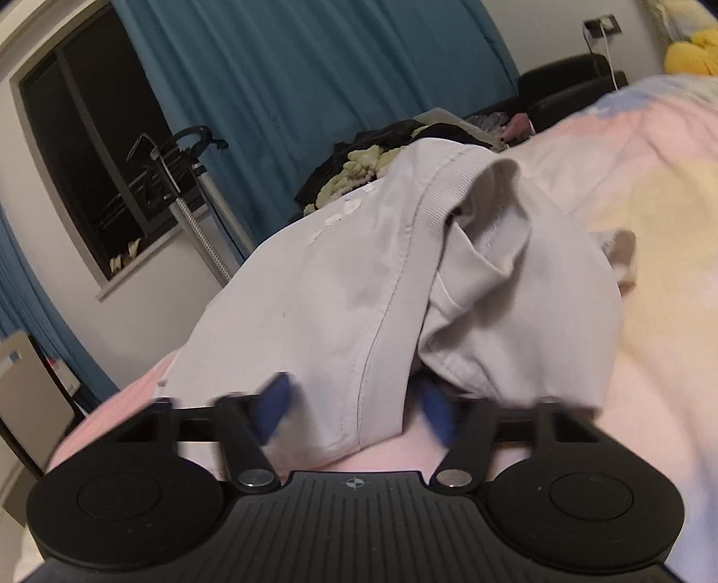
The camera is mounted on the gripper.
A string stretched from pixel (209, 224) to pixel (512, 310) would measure 115.1 centimetres.
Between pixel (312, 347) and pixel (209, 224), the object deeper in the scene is pixel (209, 224).
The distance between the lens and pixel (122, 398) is 31.6 centimetres.
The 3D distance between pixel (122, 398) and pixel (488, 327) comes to 39.2 centimetres.
